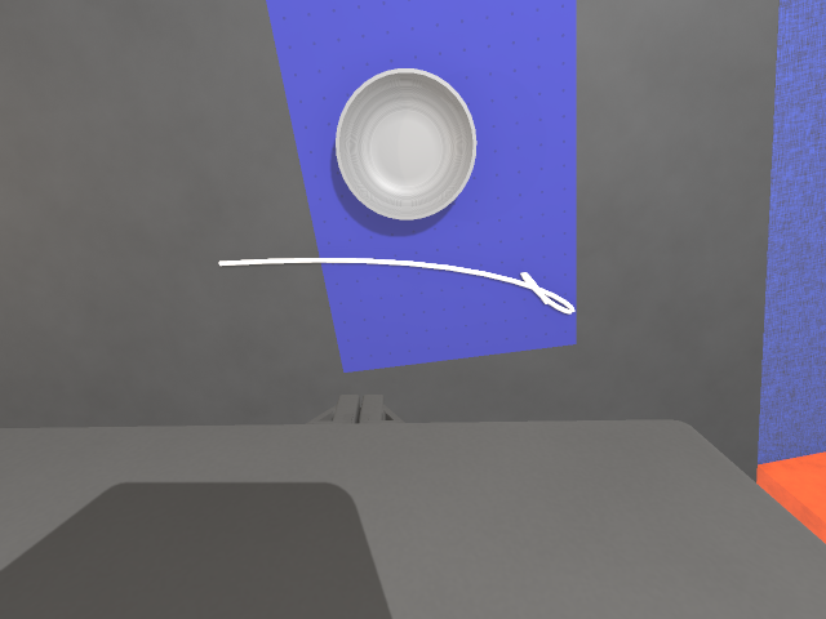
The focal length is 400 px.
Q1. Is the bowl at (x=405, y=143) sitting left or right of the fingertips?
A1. right

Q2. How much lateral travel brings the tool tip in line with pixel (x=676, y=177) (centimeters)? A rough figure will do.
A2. 26 right

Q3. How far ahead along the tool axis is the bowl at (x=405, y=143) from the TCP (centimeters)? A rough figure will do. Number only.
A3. 26

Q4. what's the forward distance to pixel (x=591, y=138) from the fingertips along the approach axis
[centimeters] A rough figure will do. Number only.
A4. 26

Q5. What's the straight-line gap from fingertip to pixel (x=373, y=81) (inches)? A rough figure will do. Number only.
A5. 11

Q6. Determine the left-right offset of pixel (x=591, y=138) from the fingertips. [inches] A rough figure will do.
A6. 7 right

